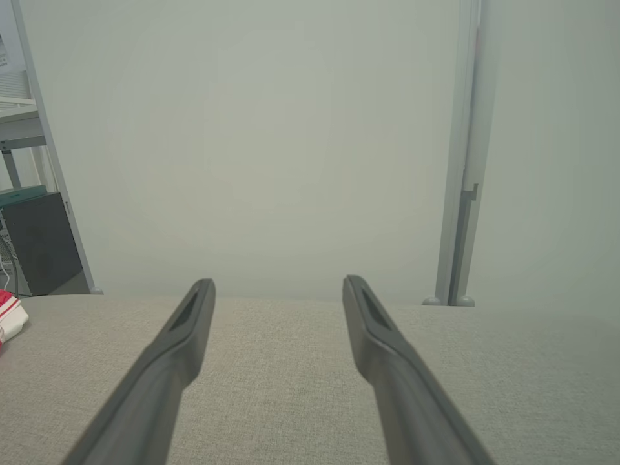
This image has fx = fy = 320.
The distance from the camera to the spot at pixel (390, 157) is 27.0 inches.
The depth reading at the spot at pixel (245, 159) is 28.2 inches.
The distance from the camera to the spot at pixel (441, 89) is 25.5 inches.
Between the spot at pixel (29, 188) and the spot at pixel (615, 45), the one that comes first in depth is the spot at pixel (615, 45).
